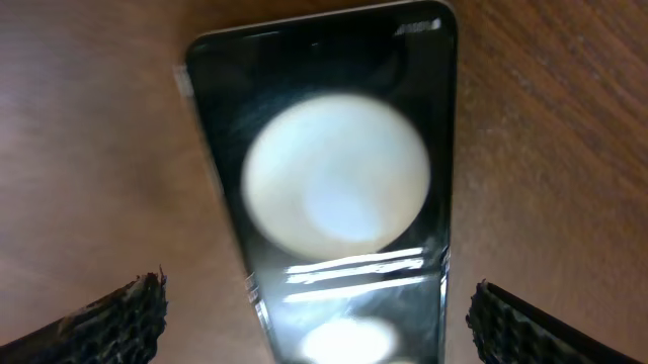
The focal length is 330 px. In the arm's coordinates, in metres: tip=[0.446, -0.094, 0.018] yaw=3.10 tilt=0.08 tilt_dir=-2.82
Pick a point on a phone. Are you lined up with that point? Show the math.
Phone: at (334, 192)
Going straight down, the gripper lands at: (317, 253)
Gap right in the picture ≈ 0.005 m
Gap up in the picture ≈ 0.023 m
Picture right, in the arm's axes = (cos(yaw), sin(yaw)) = (cos(3.10), sin(3.10)) = (-0.999, 0.042)
Picture up, in the arm's axes = (-sin(yaw), cos(yaw)) = (-0.042, -0.999)
Move = gap right × picture right + gap up × picture up = 0.005 × (-0.999, 0.042) + 0.023 × (-0.042, -0.999) = (-0.006, -0.023) m
Target = tip + move = (0.446, -0.094) + (-0.006, -0.023) = (0.440, -0.117) m
Distance to move = √((-0.006)² + (-0.023)²) = 0.024 m
Lined up (within 0.02 m)? 0.024 ≥ 0.02, so no
